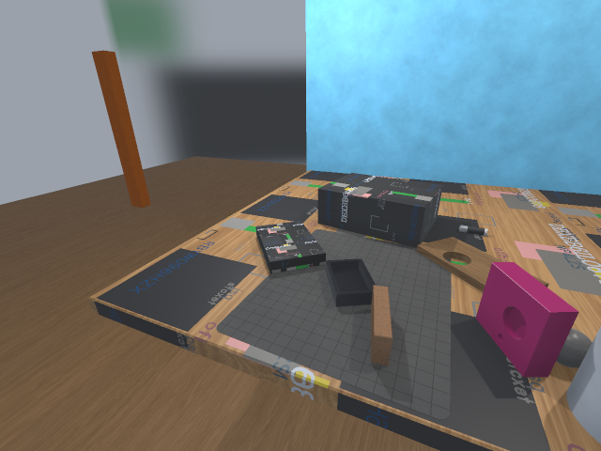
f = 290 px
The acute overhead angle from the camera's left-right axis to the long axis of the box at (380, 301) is 77 deg.
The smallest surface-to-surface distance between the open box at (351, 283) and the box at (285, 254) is 19 millimetres.
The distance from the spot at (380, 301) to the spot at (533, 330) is 146 millimetres.
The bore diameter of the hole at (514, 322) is 34 millimetres.
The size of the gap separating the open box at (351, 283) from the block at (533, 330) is 122 millimetres.
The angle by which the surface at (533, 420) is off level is 0 deg.
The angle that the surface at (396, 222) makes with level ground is 90 deg.
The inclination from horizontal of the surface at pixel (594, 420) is 90 deg.
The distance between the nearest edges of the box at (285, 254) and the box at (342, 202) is 53 millimetres.
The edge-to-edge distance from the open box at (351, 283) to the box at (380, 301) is 10 millimetres.
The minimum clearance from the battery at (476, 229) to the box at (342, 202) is 51 millimetres.
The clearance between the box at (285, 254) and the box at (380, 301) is 127 millimetres.
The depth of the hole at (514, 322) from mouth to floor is 8 millimetres.
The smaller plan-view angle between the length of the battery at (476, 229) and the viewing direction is 63 deg.
